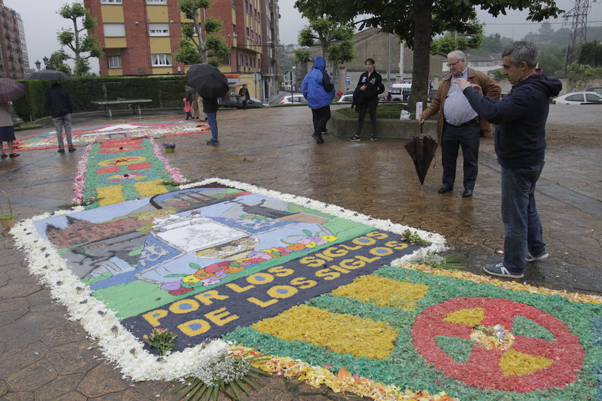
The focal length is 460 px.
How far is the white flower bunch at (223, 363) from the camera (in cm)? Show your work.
Opposite edges: (191, 368), (251, 368)
Physical size ≈ 32.2 cm
Apparent size = 251 - 191 = 60 px
Distance from the camera = focal length × physical size / apparent size = 460 × 32.2 / 60 = 246.9 cm
